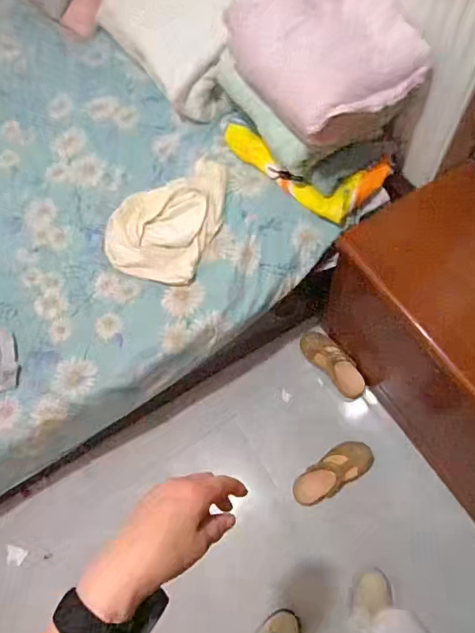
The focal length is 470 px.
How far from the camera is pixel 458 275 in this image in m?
1.194

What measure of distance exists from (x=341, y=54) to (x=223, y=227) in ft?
1.433

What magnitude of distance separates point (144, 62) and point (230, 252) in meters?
0.640

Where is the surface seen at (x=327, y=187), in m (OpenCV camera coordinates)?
(0.212, -0.305, 1.106)

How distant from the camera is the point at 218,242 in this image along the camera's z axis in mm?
1125

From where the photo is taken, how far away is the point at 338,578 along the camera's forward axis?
121.5 centimetres

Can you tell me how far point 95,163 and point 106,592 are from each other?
1.120m

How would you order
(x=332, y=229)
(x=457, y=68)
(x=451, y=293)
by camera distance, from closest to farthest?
(x=457, y=68) < (x=332, y=229) < (x=451, y=293)

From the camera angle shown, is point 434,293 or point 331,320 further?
point 331,320

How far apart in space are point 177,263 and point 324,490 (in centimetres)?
74.0

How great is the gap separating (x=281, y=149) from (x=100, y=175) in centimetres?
49.6

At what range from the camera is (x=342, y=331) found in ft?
4.689

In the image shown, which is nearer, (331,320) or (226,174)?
(226,174)

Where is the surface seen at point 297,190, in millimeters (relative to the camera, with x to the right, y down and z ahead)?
(143, -301, 1122)

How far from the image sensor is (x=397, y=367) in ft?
4.445

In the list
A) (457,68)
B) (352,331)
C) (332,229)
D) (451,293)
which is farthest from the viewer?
(352,331)

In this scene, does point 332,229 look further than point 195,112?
No

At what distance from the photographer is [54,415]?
1064mm

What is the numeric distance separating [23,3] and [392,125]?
4.035 ft

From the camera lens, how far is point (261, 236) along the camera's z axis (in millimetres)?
1116

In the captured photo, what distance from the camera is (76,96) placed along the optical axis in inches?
52.92

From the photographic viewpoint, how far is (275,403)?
1421 millimetres

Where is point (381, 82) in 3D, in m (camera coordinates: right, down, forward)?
(0.268, -0.437, 0.875)
